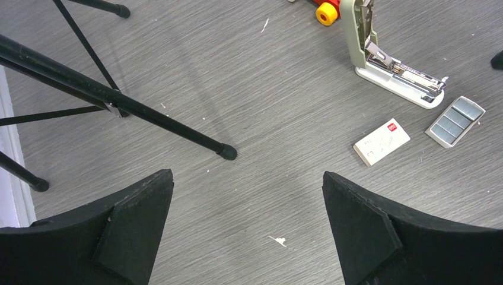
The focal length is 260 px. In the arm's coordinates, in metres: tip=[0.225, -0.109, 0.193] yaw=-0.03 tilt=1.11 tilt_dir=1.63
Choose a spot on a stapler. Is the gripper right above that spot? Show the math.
Stapler: at (418, 87)
Spot straight below the gripper: (274, 189)
Gap right in the picture ≈ 0.174 m
Gap up in the picture ≈ 0.112 m
Picture right, in the arm's axes = (cos(yaw), sin(yaw)) = (cos(-0.03), sin(-0.03)) = (1.000, -0.030)
Picture up, in the arm's axes = (-sin(yaw), cos(yaw)) = (0.030, 1.000)
Move = gap right × picture right + gap up × picture up = 0.174 × (1.000, -0.030) + 0.112 × (0.030, 1.000) = (0.177, 0.107) m
Target = tip + move = (0.225, -0.109) + (0.177, 0.107) = (0.402, -0.002) m
Length of the move = √(0.177² + 0.107²) = 0.207 m
Lined up (within 0.02 m)? 0.207 ≥ 0.02, so no
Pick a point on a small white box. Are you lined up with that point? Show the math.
Small white box: at (388, 138)
Spot straight below the gripper: (274, 189)
Gap right in the picture ≈ 0.136 m
Gap up in the picture ≈ 0.055 m
Picture right, in the arm's axes = (cos(yaw), sin(yaw)) = (cos(-0.03), sin(-0.03)) = (1.000, -0.030)
Picture up, in the arm's axes = (-sin(yaw), cos(yaw)) = (0.030, 1.000)
Move = gap right × picture right + gap up × picture up = 0.136 × (1.000, -0.030) + 0.055 × (0.030, 1.000) = (0.138, 0.051) m
Target = tip + move = (0.225, -0.109) + (0.138, 0.051) = (0.363, -0.058) m
Length of the move = √(0.138² + 0.051²) = 0.147 m
Lined up (within 0.02 m)? 0.147 ≥ 0.02, so no
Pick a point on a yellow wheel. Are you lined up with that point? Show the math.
Yellow wheel: at (327, 15)
Spot straight below the gripper: (274, 189)
Gap right in the picture ≈ 0.078 m
Gap up in the picture ≈ 0.219 m
Picture right, in the arm's axes = (cos(yaw), sin(yaw)) = (cos(-0.03), sin(-0.03)) = (1.000, -0.030)
Picture up, in the arm's axes = (-sin(yaw), cos(yaw)) = (0.030, 1.000)
Move = gap right × picture right + gap up × picture up = 0.078 × (1.000, -0.030) + 0.219 × (0.030, 1.000) = (0.085, 0.217) m
Target = tip + move = (0.225, -0.109) + (0.085, 0.217) = (0.310, 0.108) m
Length of the move = √(0.085² + 0.217²) = 0.233 m
Lined up (within 0.02 m)? 0.233 ≥ 0.02, so no
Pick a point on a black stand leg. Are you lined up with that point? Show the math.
Black stand leg: at (37, 183)
Spot straight below the gripper: (274, 189)
Gap right in the picture ≈ -0.333 m
Gap up in the picture ≈ 0.010 m
Picture right, in the arm's axes = (cos(yaw), sin(yaw)) = (cos(-0.03), sin(-0.03)) = (1.000, -0.030)
Picture up, in the arm's axes = (-sin(yaw), cos(yaw)) = (0.030, 1.000)
Move = gap right × picture right + gap up × picture up = -0.333 × (1.000, -0.030) + 0.010 × (0.030, 1.000) = (-0.333, 0.020) m
Target = tip + move = (0.225, -0.109) + (-0.333, 0.020) = (-0.108, -0.089) m
Length of the move = √((-0.333)² + 0.020²) = 0.334 m
Lined up (within 0.02 m)? 0.334 ≥ 0.02, so no
